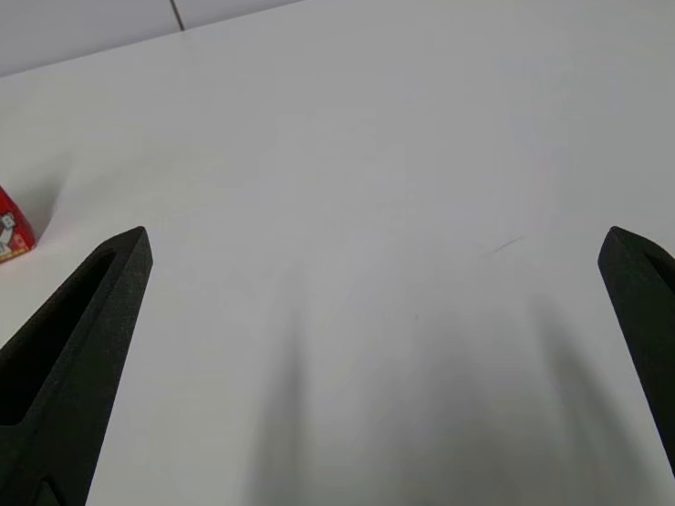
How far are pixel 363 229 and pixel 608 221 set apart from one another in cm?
10.2

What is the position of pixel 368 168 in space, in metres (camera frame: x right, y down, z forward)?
(0.016, -0.044, 0.311)

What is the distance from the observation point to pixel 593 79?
0.329 metres

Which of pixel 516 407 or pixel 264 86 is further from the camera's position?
pixel 264 86

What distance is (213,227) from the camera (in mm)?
301

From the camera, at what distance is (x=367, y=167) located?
31.3cm

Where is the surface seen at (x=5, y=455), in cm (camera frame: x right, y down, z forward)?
(-4.2, 2.6, 7.3)

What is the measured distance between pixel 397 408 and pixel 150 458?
0.087 metres

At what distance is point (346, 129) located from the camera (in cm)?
35.0

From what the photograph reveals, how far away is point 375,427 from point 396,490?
0.075ft

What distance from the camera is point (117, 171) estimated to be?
0.376 meters

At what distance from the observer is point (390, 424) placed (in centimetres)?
19.0

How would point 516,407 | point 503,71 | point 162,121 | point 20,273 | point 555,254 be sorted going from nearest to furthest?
1. point 516,407
2. point 555,254
3. point 20,273
4. point 503,71
5. point 162,121

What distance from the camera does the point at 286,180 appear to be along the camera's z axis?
32.0cm

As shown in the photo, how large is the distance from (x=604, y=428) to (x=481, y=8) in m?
0.359

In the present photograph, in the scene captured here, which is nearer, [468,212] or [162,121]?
[468,212]

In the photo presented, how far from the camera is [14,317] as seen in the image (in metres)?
0.278

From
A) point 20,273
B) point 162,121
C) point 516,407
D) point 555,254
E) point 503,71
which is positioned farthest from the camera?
point 162,121

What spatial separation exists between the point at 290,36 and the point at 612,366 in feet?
1.295

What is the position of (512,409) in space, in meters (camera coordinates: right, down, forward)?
(0.055, 0.049, 0.185)

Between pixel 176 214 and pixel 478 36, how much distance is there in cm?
23.9

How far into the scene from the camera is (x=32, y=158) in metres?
0.421
